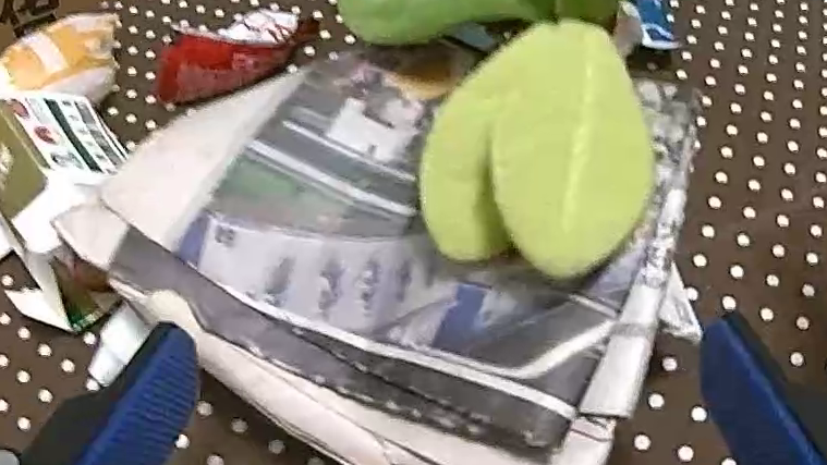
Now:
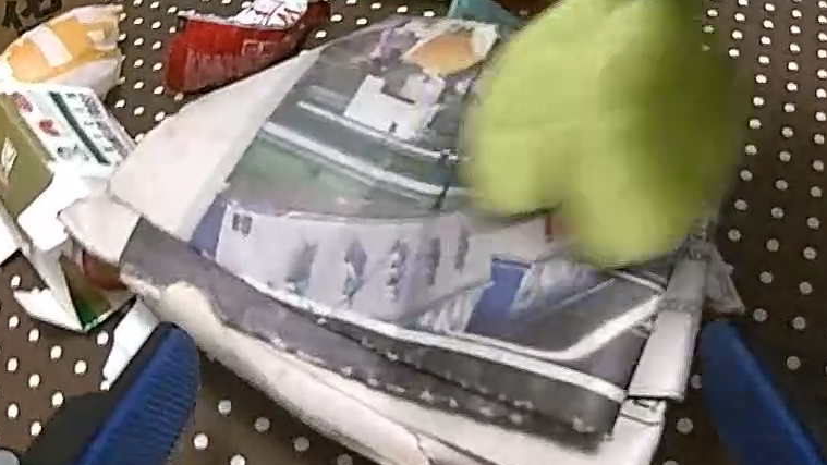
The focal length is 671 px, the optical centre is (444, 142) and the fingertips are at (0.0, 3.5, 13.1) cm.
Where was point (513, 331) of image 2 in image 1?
[474, 348]
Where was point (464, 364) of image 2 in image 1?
[428, 377]
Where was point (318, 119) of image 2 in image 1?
[301, 139]
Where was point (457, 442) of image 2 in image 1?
[419, 450]
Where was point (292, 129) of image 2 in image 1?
[276, 147]
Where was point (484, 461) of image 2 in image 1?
out of view
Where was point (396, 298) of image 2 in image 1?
[368, 313]
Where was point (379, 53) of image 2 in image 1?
[362, 77]
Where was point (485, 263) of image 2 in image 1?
[451, 283]
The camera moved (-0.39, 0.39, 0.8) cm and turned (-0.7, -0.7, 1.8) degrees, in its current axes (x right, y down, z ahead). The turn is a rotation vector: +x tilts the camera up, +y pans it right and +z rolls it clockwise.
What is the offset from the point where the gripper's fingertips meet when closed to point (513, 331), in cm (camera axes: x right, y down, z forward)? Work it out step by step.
Same point in image 1: (474, 348)
Lens distortion: small
Without the rotation = (474, 348) rotated by (0.7, 0.7, -1.8) degrees = (488, 338)
Disparity in x = 488 − 513 = -25 px
Pixels from centre = 488 − 444 = 44 px
Depth = (focal length × move right − pixels from centre × move ahead) / disparity = (671 × (-0.39) − 44 × 0.8) / (-25) = (-261.69 − 35.2) / (-25) = -296.89 / (-25) = 11.9 cm
Right of the camera ≈ 1.3 cm
Down from the camera ≈ 3.5 cm
From the fingertips = (right, down, depth) − fingertips = (1.3, 3.5, 11.9) − (0.0, 3.5, 13.1) = (1.3, 0.0, -1.2) cm
Between the fingers? yes
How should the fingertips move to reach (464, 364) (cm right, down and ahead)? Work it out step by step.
Same point in image 1: (428, 377)
Lens distortion: small
Without the rotation = (428, 377) rotated by (0.7, 0.7, -1.8) degrees = (443, 368)
Disparity in x = 443 − 464 = -21 px
Pixels from centre = 443 − 444 = -1 px
Depth = (focal length × move right − pixels from centre × move ahead) / disparity = (671 × (-0.39) − (-1) × 0.8) / (-21) = (-261.69 − (-0.8)) / (-21) = -260.89 / (-21) = 12.4 cm
Right of the camera ≈ 0.4 cm
Down from the camera ≈ 4.3 cm
From the fingertips = (right, down, depth) − fingertips = (0.4, 4.3, 12.4) − (0.0, 3.5, 13.1) = (0.4, 0.8, -0.7) cm
Between the fingers? yes
